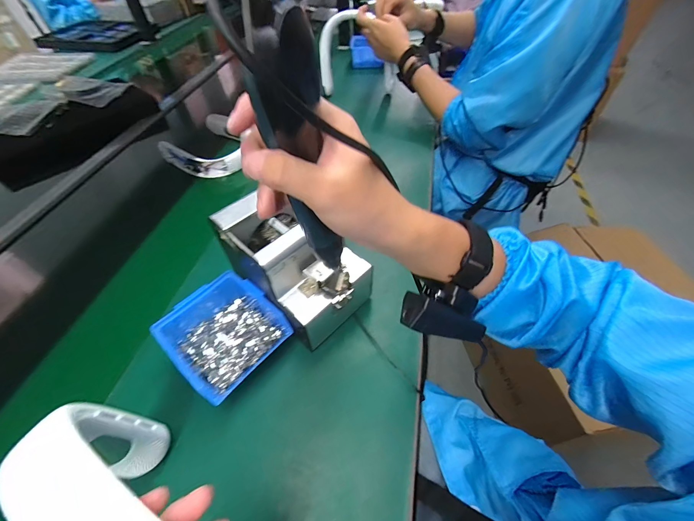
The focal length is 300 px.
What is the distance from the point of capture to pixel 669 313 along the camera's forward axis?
0.230 m

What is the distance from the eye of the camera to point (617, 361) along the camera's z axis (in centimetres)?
22.0

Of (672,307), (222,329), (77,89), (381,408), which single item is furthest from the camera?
(77,89)

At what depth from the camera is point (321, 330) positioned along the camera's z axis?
0.397 metres

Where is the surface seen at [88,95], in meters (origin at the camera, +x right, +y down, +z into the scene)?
(-0.771, -0.492, 0.906)

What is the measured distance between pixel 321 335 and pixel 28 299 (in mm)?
1484

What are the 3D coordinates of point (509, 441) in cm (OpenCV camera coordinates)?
(25.1, 27.8, 46.8)

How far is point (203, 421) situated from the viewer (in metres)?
0.370

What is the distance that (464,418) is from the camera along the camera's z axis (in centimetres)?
53.4

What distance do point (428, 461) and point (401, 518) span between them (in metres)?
0.214

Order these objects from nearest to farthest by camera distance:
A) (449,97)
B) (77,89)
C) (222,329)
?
(222,329), (449,97), (77,89)

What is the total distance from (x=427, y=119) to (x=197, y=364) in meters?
0.800

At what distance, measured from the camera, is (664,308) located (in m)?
0.234

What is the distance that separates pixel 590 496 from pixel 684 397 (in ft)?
0.578

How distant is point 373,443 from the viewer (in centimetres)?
36.1

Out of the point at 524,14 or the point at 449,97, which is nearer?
the point at 524,14

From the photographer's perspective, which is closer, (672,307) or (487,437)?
(672,307)

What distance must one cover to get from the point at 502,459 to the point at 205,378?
424mm

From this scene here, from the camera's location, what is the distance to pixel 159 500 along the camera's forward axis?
18.0cm

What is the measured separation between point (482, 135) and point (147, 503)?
2.640 feet

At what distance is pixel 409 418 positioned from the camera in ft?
1.225

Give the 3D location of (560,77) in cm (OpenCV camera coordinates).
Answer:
(44.2, -37.7, 62.7)

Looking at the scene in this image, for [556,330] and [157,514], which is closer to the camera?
[157,514]
